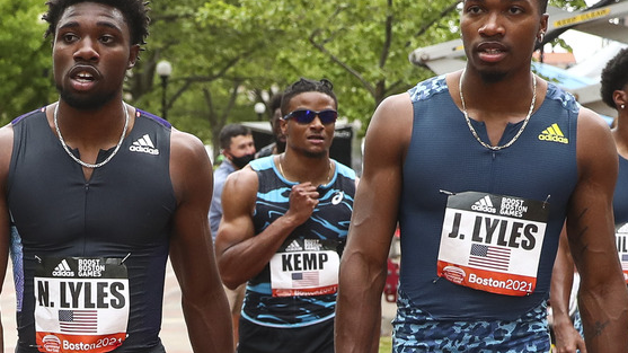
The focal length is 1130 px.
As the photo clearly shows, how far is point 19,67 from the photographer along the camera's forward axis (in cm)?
2294

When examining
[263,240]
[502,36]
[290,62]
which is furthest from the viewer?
[290,62]

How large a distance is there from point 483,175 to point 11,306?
13.0m

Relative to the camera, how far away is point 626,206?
215 inches

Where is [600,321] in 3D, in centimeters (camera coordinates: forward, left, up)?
(350, -89, -45)

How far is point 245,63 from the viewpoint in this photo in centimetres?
3023

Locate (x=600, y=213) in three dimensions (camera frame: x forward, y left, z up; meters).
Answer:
(3.45, -0.88, -0.11)

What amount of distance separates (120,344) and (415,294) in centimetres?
94

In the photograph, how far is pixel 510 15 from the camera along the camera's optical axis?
331 centimetres

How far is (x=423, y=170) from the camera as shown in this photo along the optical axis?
3356 millimetres

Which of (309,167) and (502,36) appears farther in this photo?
(309,167)

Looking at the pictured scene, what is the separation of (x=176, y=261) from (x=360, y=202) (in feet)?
2.47

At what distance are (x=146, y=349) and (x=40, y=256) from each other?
45 cm

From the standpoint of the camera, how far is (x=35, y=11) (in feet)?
75.6

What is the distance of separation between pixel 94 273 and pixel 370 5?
35.7 feet

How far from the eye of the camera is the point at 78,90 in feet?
11.6

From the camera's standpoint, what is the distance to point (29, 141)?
3.60m

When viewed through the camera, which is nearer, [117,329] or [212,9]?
[117,329]

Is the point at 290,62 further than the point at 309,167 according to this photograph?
Yes

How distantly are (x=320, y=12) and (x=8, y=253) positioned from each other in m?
10.7

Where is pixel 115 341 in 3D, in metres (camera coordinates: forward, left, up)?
(3.54, 0.62, -0.51)

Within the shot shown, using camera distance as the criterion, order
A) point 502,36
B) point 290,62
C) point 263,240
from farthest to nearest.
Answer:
point 290,62 > point 263,240 > point 502,36

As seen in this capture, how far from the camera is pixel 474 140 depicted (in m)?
3.38
